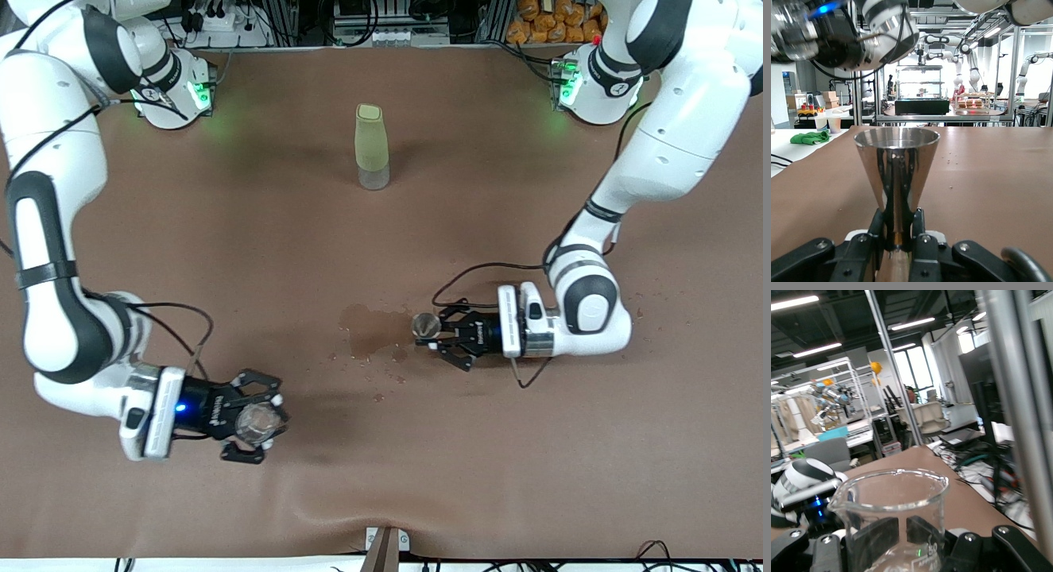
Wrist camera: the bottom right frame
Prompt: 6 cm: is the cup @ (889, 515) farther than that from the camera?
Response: yes

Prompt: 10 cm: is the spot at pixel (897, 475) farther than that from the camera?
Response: yes

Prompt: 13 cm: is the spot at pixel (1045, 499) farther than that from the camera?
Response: yes

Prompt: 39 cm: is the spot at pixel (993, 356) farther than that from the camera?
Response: no

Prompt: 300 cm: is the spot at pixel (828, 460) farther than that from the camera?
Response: no

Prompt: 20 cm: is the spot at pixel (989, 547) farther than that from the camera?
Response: no

